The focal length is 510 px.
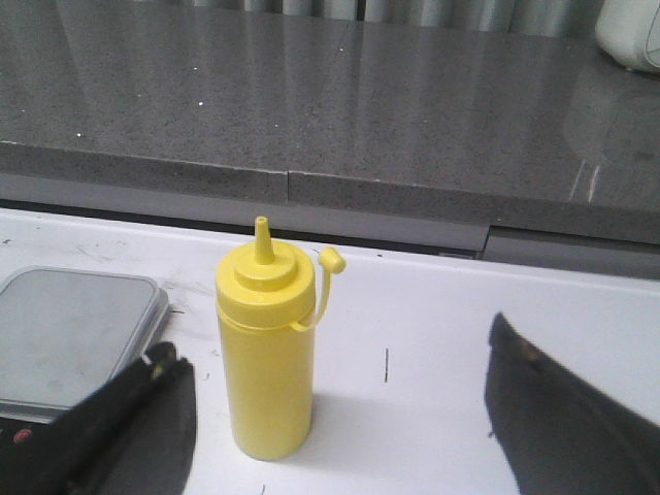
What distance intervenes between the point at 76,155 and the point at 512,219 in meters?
0.471

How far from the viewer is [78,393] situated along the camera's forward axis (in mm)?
379

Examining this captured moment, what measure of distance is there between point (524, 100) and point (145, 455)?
29.27 inches

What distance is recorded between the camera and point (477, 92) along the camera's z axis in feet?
2.453

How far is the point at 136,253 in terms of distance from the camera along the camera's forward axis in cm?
56.6

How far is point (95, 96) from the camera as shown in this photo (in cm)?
67.0

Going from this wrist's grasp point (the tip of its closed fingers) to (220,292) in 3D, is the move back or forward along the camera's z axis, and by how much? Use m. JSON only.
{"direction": "forward", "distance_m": 0.177}

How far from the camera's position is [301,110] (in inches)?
26.18

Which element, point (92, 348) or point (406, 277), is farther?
point (406, 277)

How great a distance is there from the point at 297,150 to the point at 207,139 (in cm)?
10.6

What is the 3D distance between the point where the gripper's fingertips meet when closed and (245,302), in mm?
176

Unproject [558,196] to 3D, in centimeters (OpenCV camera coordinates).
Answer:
(23.6, -4.0, 52.1)

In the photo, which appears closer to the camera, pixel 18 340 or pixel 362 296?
pixel 18 340

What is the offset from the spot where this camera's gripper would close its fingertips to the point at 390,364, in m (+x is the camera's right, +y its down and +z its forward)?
(0.054, 0.084, 0.341)

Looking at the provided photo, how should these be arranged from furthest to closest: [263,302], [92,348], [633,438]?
[92,348], [263,302], [633,438]

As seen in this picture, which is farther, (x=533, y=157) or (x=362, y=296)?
(x=533, y=157)

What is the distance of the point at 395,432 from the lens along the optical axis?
0.404 meters

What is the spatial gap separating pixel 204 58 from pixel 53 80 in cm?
22.1

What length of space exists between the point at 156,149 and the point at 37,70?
1.018ft

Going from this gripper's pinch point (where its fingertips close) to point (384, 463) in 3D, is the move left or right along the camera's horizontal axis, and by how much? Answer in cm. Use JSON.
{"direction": "right", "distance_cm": 4.0}

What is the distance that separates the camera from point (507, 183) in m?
0.538

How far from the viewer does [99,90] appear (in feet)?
2.252

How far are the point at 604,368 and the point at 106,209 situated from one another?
55.6 centimetres

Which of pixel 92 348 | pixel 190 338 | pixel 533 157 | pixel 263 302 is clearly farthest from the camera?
pixel 533 157

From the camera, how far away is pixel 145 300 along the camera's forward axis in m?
0.458

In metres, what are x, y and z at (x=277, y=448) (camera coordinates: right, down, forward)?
(-0.035, 0.154, 0.372)

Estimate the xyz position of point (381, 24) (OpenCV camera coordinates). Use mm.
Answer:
(110, -426, 1029)
